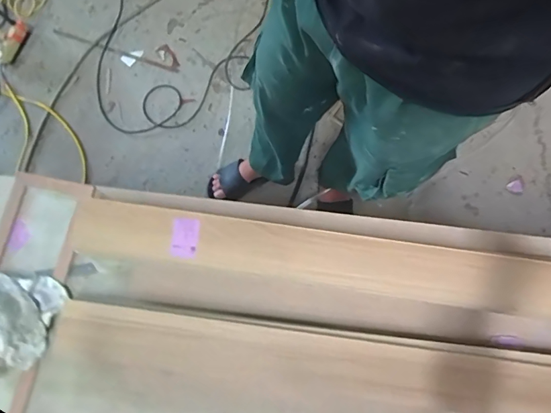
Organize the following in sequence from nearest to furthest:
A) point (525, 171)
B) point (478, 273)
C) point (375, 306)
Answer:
point (478, 273), point (375, 306), point (525, 171)

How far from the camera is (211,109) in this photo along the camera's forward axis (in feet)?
4.676

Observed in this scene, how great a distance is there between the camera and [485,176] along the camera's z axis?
135.4cm

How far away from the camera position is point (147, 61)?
147.6 centimetres

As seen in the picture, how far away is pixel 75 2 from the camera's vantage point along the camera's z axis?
152.2cm

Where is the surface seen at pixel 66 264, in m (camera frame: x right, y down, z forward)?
(-0.351, 0.098, 0.704)

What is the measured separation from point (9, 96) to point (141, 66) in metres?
0.461

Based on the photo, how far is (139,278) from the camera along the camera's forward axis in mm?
692

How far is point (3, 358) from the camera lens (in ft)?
2.143

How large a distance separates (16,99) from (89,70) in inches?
10.58

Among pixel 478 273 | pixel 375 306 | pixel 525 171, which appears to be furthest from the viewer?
pixel 525 171

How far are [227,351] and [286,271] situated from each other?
0.499ft

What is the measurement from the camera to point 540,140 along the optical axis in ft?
4.535

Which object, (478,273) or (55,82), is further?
(55,82)

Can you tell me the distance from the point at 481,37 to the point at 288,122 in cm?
52.2

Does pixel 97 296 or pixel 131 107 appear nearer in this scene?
pixel 97 296

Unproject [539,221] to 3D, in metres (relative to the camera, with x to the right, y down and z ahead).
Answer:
(0.842, 0.048, 1.319)

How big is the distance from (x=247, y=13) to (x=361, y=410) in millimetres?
1355

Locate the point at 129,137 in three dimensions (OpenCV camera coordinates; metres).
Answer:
(-0.494, -0.233, 1.421)

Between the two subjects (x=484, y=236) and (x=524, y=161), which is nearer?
(x=484, y=236)

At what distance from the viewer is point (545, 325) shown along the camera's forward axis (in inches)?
26.77

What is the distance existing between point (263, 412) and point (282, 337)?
0.424ft

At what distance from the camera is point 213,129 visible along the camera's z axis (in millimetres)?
1407
